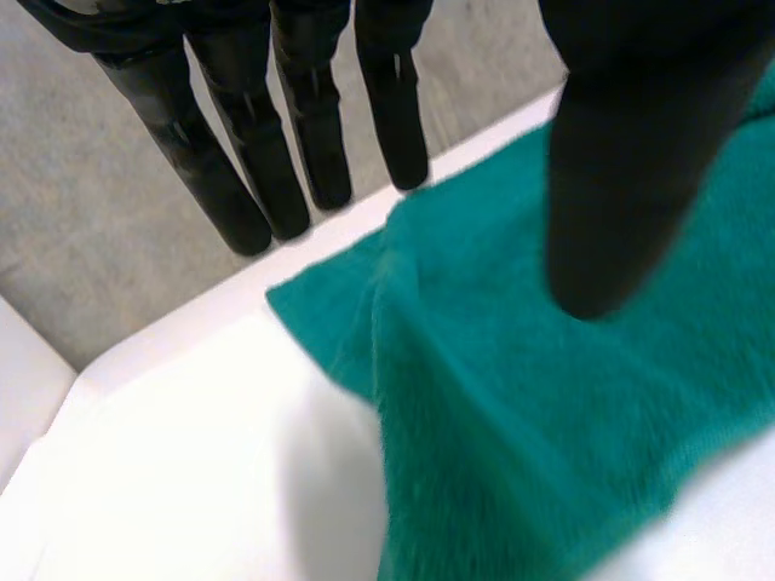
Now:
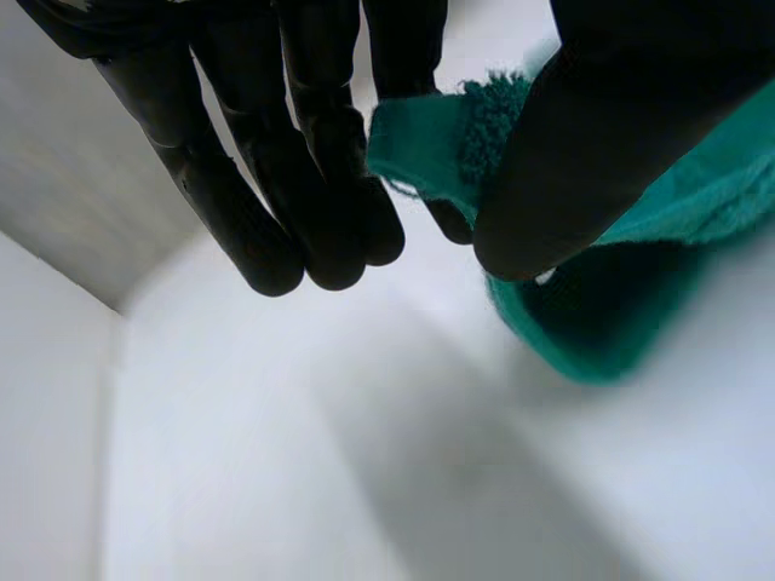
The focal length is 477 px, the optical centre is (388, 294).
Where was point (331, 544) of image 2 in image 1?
out of view
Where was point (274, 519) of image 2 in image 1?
out of view
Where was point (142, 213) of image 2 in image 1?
[132, 265]
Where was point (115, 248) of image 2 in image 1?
[95, 300]
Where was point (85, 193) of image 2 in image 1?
[73, 233]
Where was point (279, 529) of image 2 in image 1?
out of view
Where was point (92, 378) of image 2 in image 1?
[10, 450]
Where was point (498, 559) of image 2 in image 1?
out of view
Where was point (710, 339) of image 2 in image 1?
out of view
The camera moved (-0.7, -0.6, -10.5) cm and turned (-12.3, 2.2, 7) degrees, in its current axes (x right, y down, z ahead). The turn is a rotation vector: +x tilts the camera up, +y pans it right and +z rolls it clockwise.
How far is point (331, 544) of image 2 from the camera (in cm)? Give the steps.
Match in image 1: out of view, so can't triangulate
Depth by eye ≈ 27.4 cm
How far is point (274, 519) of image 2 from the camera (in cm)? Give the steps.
Match in image 1: out of view, so can't triangulate
Depth by eye ≈ 30.8 cm
